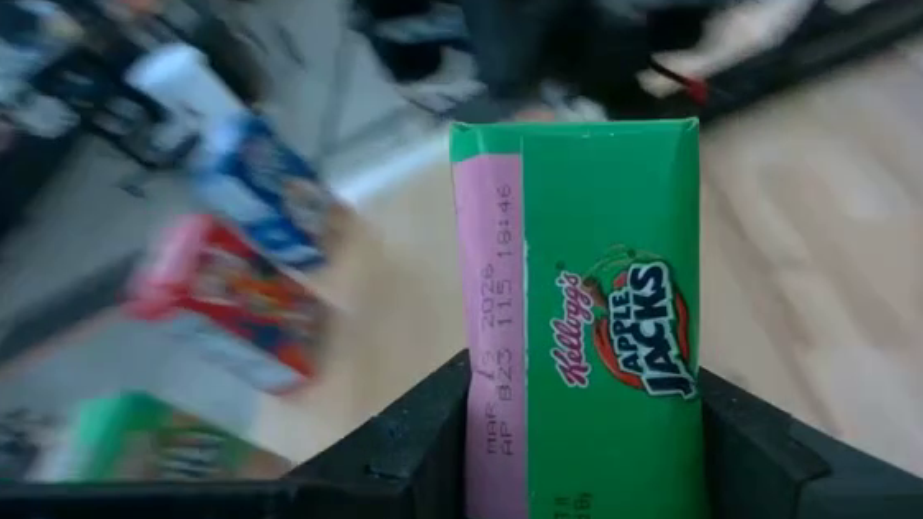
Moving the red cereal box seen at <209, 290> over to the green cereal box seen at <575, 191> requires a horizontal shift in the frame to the right.
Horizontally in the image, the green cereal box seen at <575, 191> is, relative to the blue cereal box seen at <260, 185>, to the right.
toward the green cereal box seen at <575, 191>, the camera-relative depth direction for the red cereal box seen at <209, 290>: closer
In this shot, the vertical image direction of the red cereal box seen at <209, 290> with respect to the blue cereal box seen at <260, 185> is down.
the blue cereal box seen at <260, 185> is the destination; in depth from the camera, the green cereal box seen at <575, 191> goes farther
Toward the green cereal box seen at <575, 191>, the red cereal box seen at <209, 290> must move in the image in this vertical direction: up.
